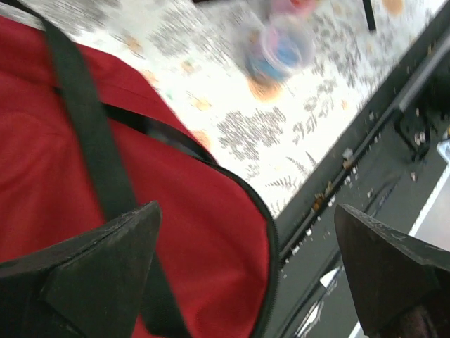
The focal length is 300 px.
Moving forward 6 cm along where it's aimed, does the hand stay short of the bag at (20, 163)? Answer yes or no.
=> no
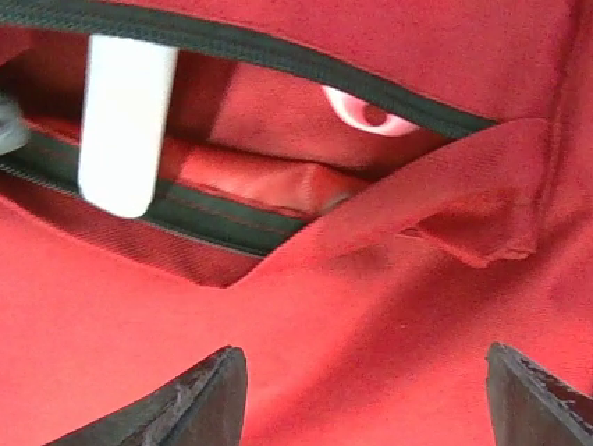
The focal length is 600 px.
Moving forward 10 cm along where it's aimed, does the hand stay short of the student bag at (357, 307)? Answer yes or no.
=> no
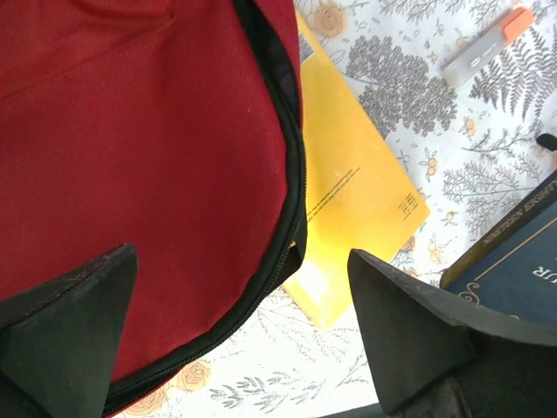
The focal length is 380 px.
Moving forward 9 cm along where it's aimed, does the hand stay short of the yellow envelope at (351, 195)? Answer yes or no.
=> yes
